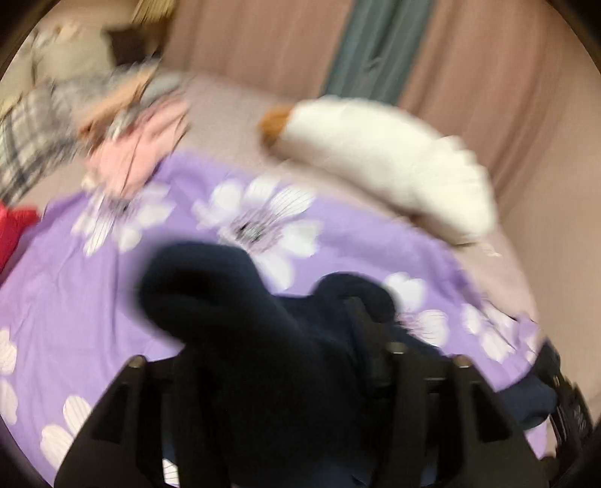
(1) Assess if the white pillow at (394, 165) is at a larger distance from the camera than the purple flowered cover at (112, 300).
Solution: Yes.
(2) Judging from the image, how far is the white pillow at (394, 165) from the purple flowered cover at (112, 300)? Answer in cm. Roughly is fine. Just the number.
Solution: 49
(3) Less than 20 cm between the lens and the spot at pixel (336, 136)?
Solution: No.
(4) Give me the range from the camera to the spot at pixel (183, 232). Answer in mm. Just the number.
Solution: 355
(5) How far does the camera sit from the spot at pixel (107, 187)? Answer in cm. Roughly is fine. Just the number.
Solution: 31
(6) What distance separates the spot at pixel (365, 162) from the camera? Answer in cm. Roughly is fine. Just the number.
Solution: 38
